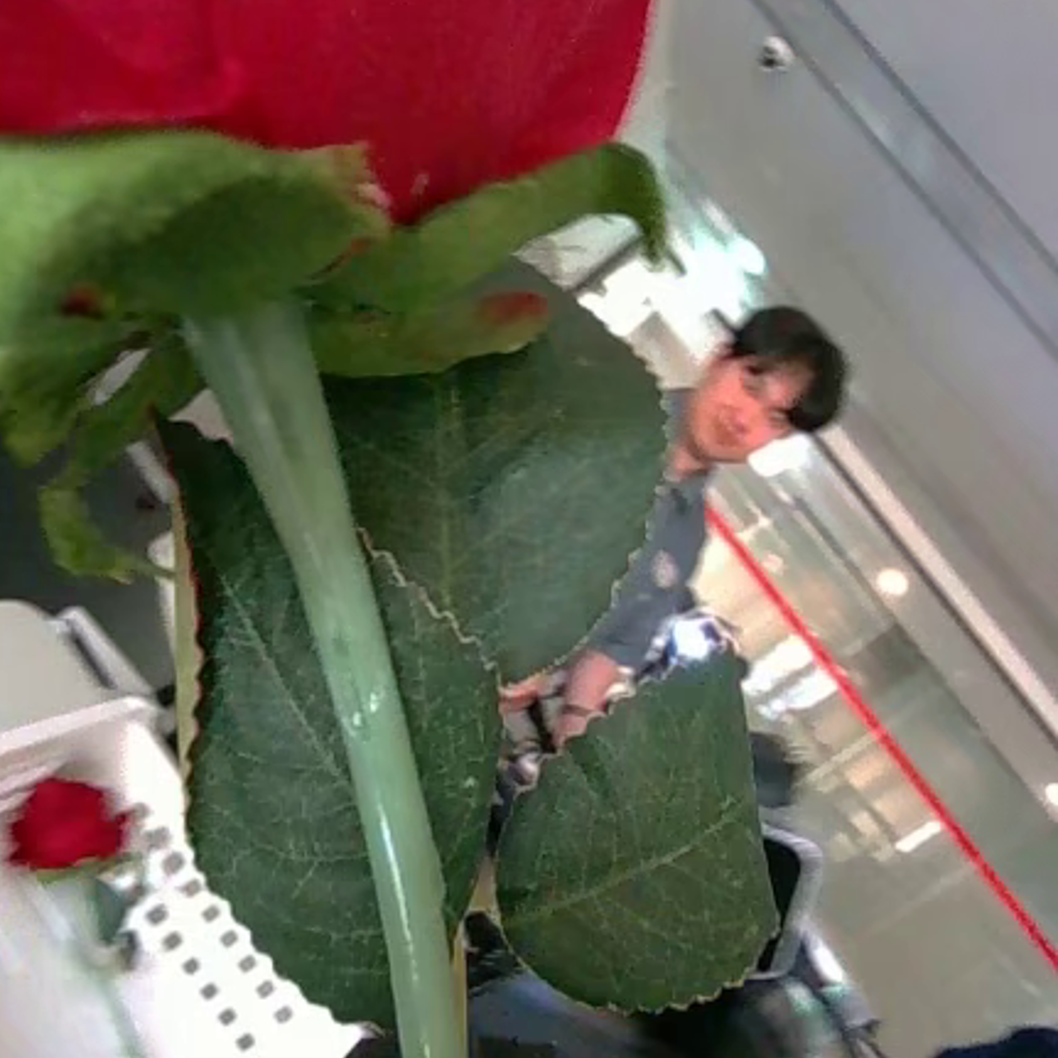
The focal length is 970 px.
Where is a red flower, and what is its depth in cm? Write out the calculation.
Location: (57, 823)
Opposite edges: (13, 824), (126, 824)
Size in pixels = 126 − 13 = 113 px
Real size ≈ 8.1 cm
Depth = focal length × real size / size in pixels = 970 × 8.1 / 113 = 69.5 cm
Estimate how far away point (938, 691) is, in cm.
551.2
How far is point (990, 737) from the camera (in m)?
5.20
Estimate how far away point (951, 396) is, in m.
3.94
